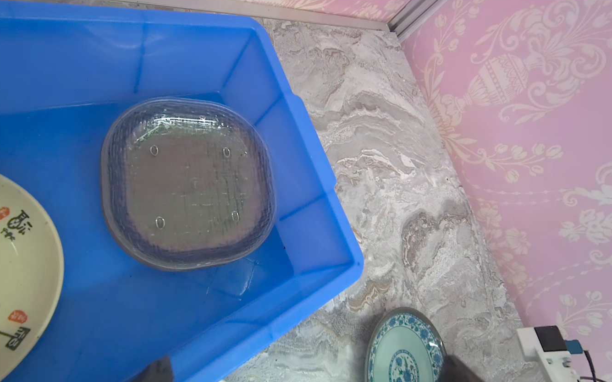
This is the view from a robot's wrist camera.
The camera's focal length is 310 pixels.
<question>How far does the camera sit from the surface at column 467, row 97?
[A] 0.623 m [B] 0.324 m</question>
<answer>A</answer>
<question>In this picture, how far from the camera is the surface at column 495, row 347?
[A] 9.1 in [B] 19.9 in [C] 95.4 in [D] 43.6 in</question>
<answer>B</answer>
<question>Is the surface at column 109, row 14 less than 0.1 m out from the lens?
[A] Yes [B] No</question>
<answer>B</answer>
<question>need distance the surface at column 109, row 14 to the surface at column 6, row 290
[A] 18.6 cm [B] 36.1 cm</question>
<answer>A</answer>
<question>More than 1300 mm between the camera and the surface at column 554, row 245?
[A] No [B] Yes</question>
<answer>A</answer>
